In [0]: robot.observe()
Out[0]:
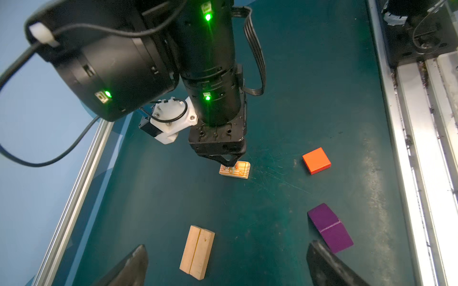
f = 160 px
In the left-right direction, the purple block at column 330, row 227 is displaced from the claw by 5 inches to the right.
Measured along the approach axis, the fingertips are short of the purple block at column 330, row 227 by 3 inches.
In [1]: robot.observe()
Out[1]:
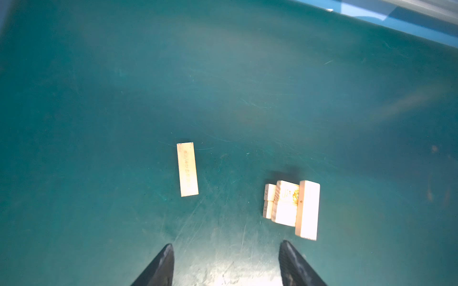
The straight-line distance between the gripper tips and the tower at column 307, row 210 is 7 inches.
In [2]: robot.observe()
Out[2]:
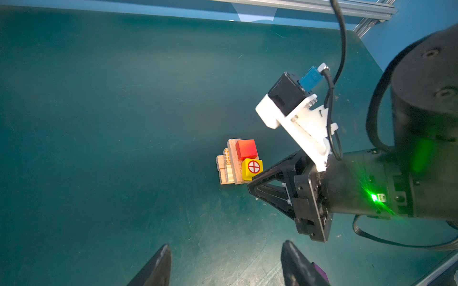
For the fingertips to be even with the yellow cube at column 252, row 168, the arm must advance 6 inches.
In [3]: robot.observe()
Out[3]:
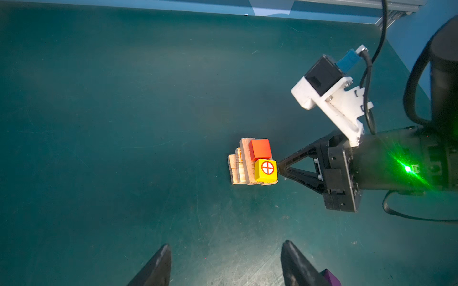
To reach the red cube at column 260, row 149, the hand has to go right.
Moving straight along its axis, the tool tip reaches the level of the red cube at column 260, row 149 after 7 inches.
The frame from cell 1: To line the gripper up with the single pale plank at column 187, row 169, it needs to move 2 inches to the left.
